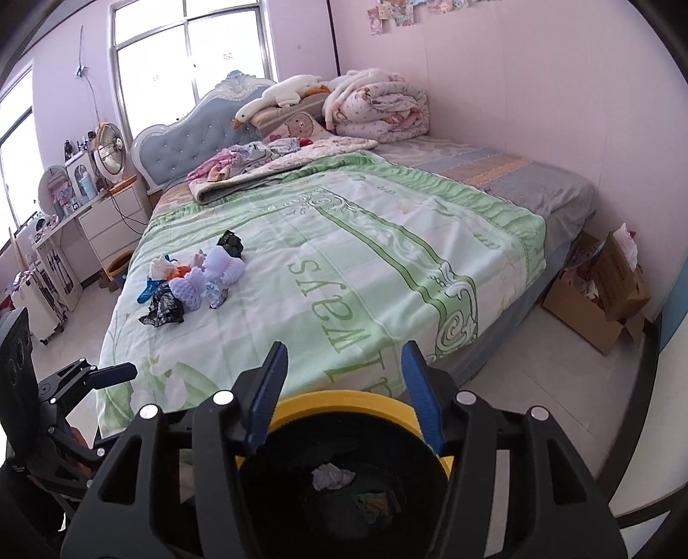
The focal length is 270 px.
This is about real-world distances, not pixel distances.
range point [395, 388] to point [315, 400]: 136 mm
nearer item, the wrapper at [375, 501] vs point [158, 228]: the wrapper at [375, 501]
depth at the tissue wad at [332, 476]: 364 mm
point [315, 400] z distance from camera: 280 mm
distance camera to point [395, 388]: 361 mm
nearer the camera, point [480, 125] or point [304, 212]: point [304, 212]
